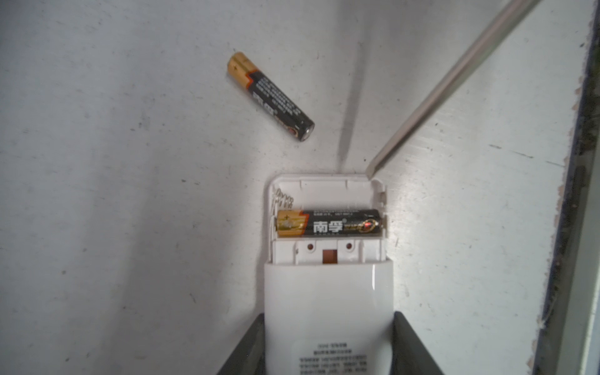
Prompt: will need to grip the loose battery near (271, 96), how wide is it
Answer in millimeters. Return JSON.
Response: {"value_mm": 11}

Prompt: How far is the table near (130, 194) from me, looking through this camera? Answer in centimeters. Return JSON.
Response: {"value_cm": 9.5}

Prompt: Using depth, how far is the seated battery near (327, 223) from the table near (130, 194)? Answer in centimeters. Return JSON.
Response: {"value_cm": 9.1}

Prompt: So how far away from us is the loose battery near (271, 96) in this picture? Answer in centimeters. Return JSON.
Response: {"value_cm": 9.4}

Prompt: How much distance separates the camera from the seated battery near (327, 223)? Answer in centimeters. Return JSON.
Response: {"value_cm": 8.5}

